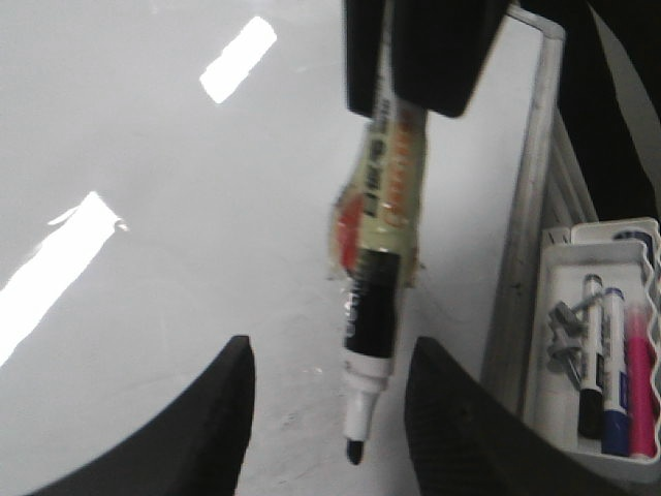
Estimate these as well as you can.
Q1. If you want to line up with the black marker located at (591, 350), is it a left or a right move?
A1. Pretty sure it's right.

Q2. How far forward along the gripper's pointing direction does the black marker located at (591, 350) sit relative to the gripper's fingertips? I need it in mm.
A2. Approximately 240 mm.

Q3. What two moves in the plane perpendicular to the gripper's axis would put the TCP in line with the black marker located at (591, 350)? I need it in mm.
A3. Move 205 mm to the right and 157 mm down.

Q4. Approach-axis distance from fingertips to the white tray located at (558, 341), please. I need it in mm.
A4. 251 mm ahead.

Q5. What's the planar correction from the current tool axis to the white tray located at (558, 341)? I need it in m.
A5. Aligning the claw with the white tray located at (558, 341) in the gripper frame takes 0.185 m to the right and 0.156 m down.

